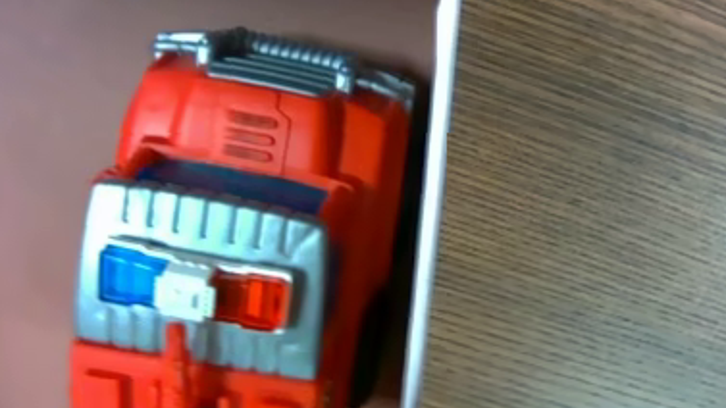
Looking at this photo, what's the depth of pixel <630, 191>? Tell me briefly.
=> About 0.16 meters from the camera.
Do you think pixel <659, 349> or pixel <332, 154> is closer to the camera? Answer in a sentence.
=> Pixel <332, 154> is nearer.
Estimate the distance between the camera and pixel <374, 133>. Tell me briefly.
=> Maybe 0.12 meters.
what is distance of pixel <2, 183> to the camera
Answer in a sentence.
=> The depth is 0.18 meters.
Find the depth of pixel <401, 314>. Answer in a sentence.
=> I'd estimate 0.18 meters.
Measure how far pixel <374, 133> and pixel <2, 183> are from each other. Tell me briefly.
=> Around 0.12 meters, point to point.
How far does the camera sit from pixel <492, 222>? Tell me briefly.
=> 0.17 meters or so.
